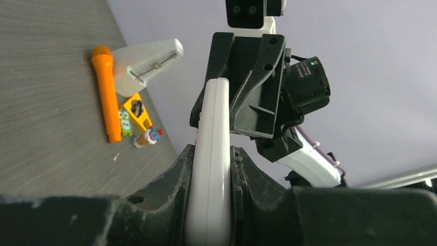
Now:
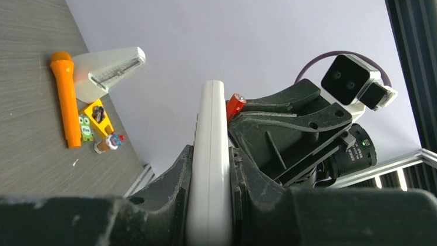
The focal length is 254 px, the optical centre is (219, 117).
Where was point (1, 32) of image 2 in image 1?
[46, 28]
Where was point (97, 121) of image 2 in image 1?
[136, 115]
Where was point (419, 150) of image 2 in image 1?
out of view
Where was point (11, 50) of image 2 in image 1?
[55, 47]
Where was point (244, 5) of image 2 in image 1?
out of view
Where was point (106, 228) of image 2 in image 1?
on the gripper
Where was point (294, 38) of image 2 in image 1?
[342, 23]
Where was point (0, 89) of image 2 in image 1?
[46, 85]
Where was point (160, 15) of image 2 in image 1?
[196, 4]
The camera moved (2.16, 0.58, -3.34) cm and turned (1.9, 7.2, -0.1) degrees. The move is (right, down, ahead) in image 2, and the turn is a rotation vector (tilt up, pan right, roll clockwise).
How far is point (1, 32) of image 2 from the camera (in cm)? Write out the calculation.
Match in image 1: (46, 28)
Lens distortion: small
With the camera's turn undone = (46, 28) rotated by (-1.9, -7.2, 0.1) degrees = (-3, 28)
Disparity in x = -3 - 1 = -4 px, too small to triangulate
Depth by eye ≈ 50.2 cm
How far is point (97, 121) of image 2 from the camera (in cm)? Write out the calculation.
Match in image 1: (136, 115)
Lens distortion: small
With the camera's turn undone = (136, 115) rotated by (-1.9, -7.2, 0.1) degrees = (99, 123)
Disparity in x = 99 - 97 = 2 px, too small to triangulate
Depth by eye ≈ 68.6 cm
